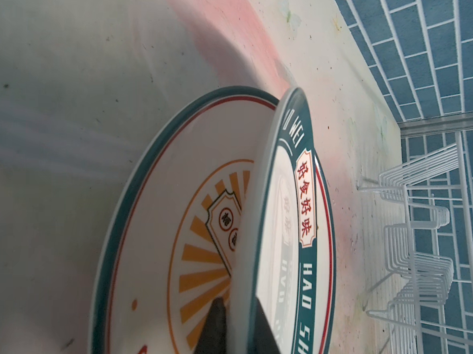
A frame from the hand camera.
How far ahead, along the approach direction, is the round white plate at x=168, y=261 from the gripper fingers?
0.029 m
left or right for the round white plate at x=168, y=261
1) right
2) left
2
